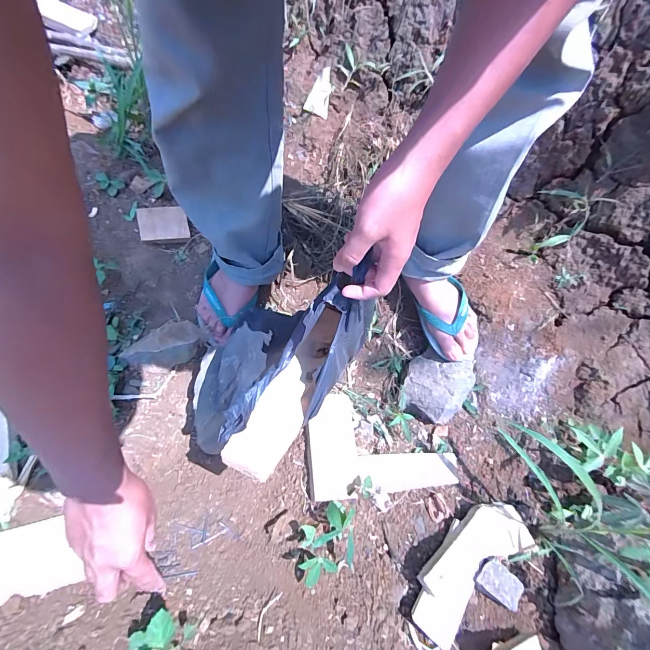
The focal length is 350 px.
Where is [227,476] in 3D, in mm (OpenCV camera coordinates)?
(-145, 225, 516)

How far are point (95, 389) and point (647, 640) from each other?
0.67 metres

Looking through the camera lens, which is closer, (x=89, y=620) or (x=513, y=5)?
(x=513, y=5)

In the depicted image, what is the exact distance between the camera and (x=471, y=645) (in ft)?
1.60

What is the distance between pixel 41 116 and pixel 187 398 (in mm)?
493

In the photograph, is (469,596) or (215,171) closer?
(215,171)

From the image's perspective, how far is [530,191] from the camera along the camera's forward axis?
716mm

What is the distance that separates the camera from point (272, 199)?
1.725 feet

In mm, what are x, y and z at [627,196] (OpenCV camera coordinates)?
(555, -236, 639)

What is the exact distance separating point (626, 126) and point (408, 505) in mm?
771

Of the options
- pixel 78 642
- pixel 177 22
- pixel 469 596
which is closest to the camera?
pixel 177 22

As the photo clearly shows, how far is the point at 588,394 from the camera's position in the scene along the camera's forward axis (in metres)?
0.67

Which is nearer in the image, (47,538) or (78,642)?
(78,642)

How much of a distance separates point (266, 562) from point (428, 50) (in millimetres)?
974

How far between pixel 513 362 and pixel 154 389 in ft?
2.19

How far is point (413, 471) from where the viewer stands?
0.60m

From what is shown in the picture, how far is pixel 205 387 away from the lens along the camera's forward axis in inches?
21.38

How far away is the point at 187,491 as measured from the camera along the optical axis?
501 mm

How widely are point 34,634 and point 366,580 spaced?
1.313 ft

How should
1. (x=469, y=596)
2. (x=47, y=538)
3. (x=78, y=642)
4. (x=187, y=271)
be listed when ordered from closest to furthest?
(x=78, y=642) → (x=47, y=538) → (x=469, y=596) → (x=187, y=271)

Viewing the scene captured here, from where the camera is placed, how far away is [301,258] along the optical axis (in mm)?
736

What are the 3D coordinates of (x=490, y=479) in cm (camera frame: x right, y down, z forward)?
(29.7, 27.8, 62.5)

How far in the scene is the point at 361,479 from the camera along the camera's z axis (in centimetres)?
54.8
